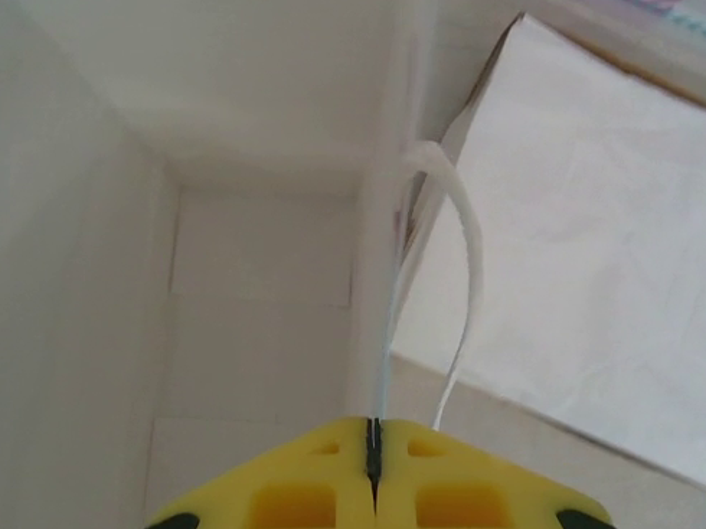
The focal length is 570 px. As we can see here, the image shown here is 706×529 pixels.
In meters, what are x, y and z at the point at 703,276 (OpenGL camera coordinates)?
(0.196, -0.007, -0.309)

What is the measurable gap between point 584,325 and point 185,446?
0.23 meters

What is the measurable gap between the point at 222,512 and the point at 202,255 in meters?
0.28

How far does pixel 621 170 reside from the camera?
31.4 cm

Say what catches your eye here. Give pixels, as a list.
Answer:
- bag (249,64)

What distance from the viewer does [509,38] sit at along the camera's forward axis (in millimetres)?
315

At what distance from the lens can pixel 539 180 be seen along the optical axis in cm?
30.9

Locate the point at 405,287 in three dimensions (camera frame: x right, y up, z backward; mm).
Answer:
(28, -12, -296)

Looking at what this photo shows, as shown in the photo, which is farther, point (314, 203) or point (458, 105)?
point (458, 105)

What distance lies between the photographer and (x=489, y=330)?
295mm

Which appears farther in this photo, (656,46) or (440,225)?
(656,46)

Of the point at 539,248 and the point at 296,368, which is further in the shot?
the point at 296,368

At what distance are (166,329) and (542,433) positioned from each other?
23.4cm

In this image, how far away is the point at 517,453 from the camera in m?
0.35

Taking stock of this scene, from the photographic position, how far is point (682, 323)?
304 mm

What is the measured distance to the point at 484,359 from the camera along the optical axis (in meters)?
0.29

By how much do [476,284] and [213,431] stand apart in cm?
16.4

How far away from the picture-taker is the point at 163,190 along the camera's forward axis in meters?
0.31
